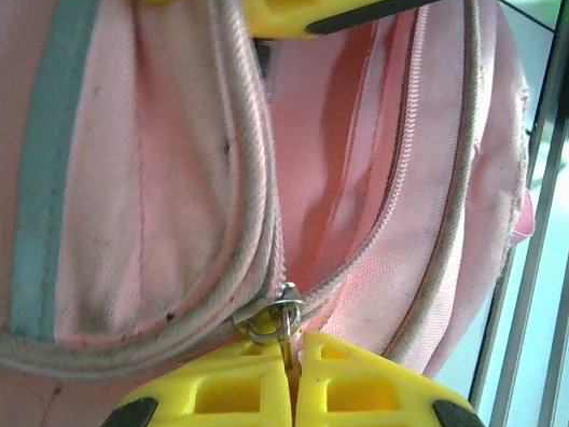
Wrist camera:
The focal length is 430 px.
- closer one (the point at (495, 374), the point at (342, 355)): the point at (342, 355)
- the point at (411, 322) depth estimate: 108 millimeters
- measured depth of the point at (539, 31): 320 millimeters
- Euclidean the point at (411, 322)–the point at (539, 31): 315 millimeters
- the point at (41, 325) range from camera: 80 millimeters
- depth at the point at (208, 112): 79 millimeters
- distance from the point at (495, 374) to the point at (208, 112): 238 millimeters
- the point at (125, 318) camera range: 82 millimeters
